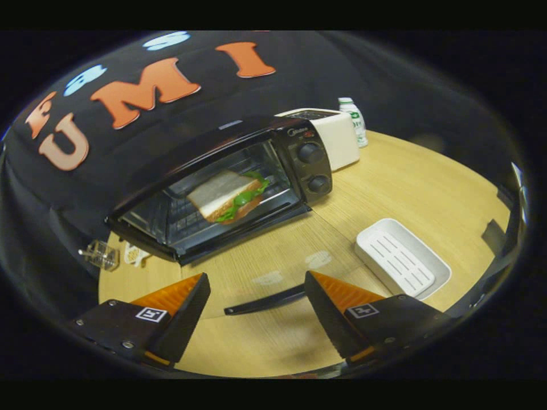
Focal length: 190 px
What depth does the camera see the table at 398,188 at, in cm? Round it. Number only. 31
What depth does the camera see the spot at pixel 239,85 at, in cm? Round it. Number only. 51
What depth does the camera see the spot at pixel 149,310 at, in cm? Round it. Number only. 6
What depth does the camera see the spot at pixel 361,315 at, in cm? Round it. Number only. 7
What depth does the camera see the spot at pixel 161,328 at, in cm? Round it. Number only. 6
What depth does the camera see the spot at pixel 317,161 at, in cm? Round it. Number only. 28
